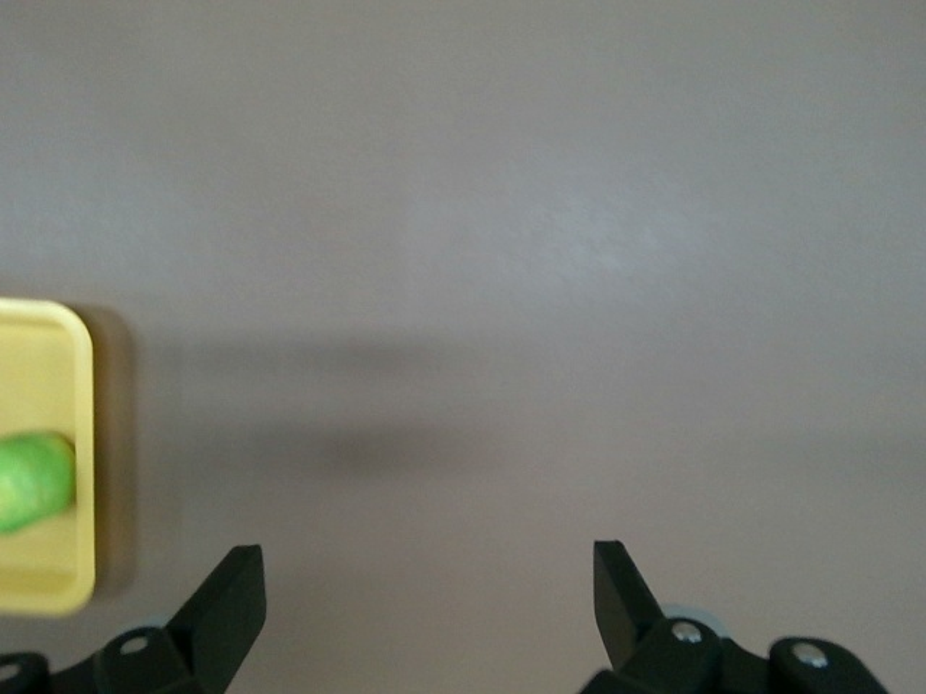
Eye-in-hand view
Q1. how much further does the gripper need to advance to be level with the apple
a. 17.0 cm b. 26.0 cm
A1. b

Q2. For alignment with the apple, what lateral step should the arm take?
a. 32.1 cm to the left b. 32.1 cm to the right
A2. a

